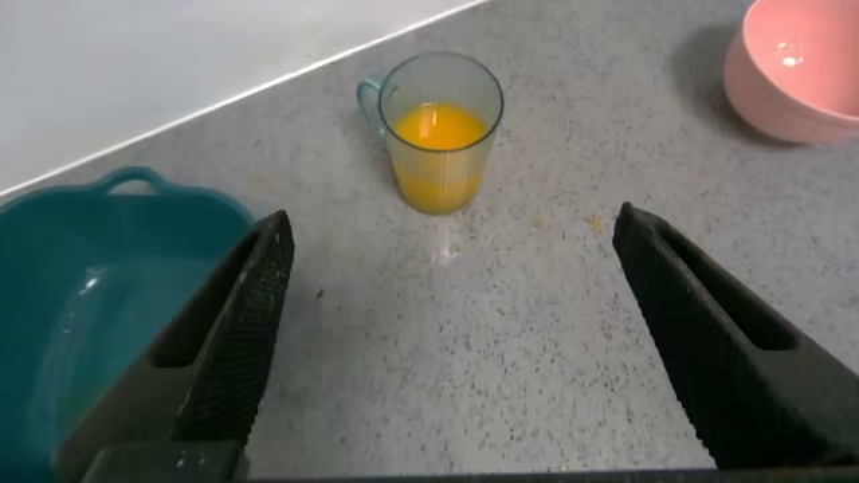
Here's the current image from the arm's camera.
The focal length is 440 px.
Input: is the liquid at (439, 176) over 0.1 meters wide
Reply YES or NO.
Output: NO
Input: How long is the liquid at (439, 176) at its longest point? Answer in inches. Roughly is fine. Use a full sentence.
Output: End to end, the liquid at (439, 176) spans about 3 inches.
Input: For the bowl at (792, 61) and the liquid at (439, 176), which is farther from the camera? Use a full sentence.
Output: Between the bowl at (792, 61) and the liquid at (439, 176), the object deeper in the scene is the bowl.
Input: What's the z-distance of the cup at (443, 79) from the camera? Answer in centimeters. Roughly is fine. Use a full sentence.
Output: The z-distance from the camera to the cup at (443, 79) is 31 centimeters.
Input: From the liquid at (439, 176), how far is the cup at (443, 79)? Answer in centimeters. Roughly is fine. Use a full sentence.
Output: Going straight from the liquid at (439, 176) to the cup at (443, 79) covers 7 centimeters.
